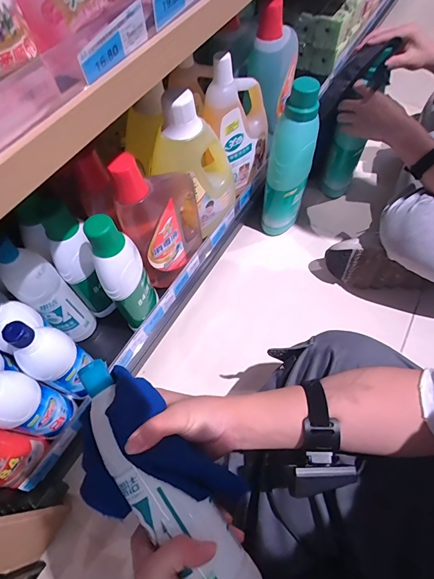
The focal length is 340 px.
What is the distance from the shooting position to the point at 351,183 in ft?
2.81

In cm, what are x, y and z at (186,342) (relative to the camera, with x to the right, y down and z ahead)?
(-6.7, 11.6, 74.2)

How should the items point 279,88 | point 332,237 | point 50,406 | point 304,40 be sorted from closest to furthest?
point 50,406, point 279,88, point 332,237, point 304,40

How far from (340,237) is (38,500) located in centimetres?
78.5

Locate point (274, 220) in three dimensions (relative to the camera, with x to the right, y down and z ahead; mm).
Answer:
(134, -161, 785)

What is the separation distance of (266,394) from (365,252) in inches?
16.64

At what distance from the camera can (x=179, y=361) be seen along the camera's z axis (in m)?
0.72

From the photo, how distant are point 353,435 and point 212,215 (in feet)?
1.56

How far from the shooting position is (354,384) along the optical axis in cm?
35.4

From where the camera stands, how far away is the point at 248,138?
67.6cm

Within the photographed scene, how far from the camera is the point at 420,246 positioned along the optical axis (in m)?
0.55

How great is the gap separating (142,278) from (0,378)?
9.15 inches

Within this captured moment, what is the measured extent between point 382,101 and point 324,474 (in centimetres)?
65.3

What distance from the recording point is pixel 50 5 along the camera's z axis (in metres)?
0.27

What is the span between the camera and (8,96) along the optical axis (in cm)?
26.0

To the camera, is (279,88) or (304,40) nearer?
(279,88)

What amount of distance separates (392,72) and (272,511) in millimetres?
811

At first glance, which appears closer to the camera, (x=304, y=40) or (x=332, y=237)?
(x=332, y=237)

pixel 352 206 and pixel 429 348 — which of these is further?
pixel 352 206

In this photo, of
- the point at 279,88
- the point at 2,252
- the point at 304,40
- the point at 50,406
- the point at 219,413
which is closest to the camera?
the point at 219,413

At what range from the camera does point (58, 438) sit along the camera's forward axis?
51.9 cm

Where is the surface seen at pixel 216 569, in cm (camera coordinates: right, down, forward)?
(0.0, 25.0, 30.0)

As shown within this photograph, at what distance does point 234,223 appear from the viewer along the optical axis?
0.75m
